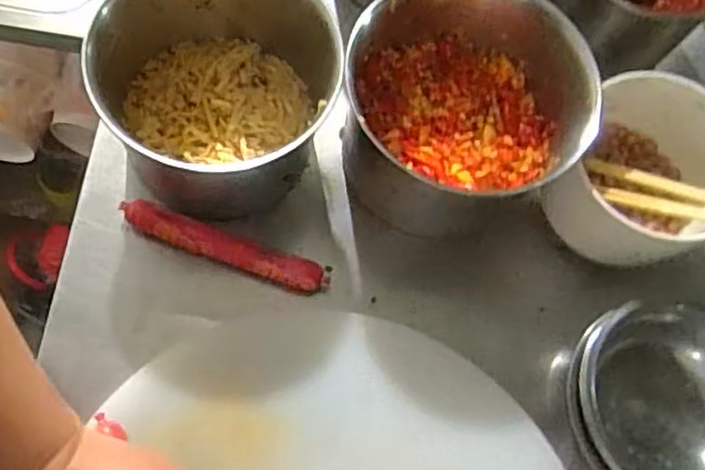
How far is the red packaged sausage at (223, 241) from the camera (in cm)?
54.5
